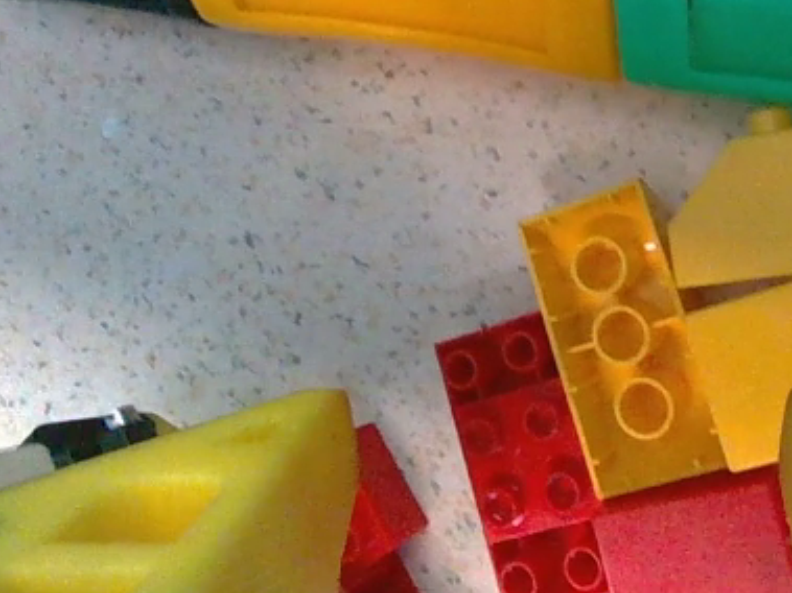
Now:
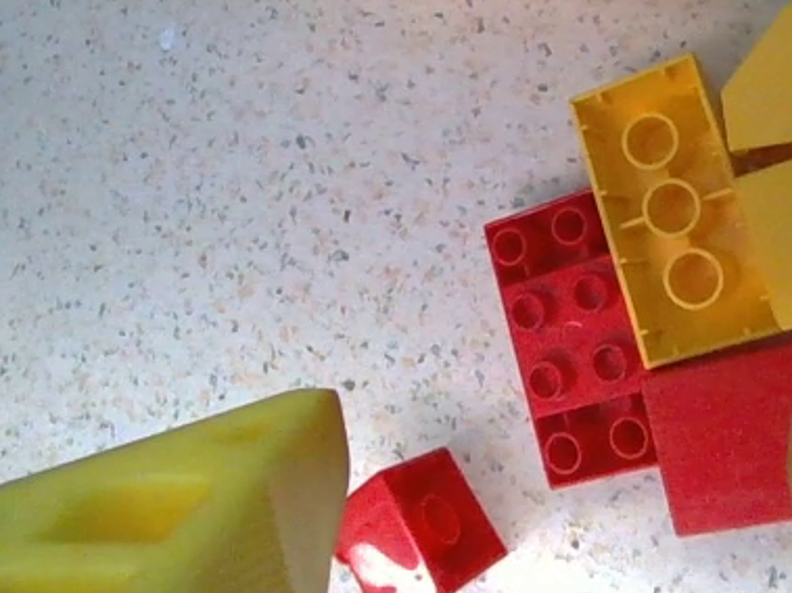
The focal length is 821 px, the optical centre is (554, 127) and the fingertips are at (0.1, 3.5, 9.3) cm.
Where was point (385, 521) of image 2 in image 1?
out of view
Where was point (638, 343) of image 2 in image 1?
[590, 472]
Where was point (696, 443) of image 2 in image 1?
[649, 576]
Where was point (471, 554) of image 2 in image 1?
out of view
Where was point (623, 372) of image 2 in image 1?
[576, 501]
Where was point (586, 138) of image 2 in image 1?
[534, 262]
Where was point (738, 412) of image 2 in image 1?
[690, 547]
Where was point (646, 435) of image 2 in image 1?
[599, 566]
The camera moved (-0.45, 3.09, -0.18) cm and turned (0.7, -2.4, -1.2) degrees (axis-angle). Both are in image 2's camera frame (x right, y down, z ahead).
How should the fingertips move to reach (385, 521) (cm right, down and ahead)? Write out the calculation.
Same point in image 1: out of view, so can't triangulate
Estimated depth ~ 19.0 cm
Right of the camera = (x - centre x) * depth / focal length = (385 - 554) * 19.0 / 821 = -3.9 cm
Down from the camera = (y - centre y) * depth / focal length = (521 - 127) * 19.0 / 821 = 9.1 cm
Offset = (right, down, depth) - fingertips = (-3.9, 9.1, 19.0) - (0.1, 3.5, 9.3) = (-4.0, 5.6, 9.7) cm
Would closing now pinch that exact spot? no
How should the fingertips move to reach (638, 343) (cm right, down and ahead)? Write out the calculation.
Same point in image 1: (590, 472)
Lens distortion: small
With the camera's turn undone = (590, 472) rotated by (-0.7, 2.4, 1.2) degrees = (617, 486)
Disparity in y = 486 - 343 = 143 px
Pixels from centre = 486 - 127 = 359 px
Depth = (focal length * move down - pixels from centre * move ahead) / disparity = (821 * 3.09 - 359 * (-0.18)) / 143 = (2536.89 - (-64.62)) / 143 = 2601.51 / 143 = 18.2 cm
Right of the camera = (x - centre x) * depth / focal length = (638 - 554) * 18.2 / 821 = 1.9 cm
Down from the camera = (y - centre y) * depth / focal length = (343 - 127) * 18.2 / 821 = 4.8 cm
Offset = (right, down, depth) - fingertips = (1.9, 4.8, 18.2) - (0.1, 3.5, 9.3) = (1.8, 1.3, 8.9) cm
Would closing now pinch that exact spot? no
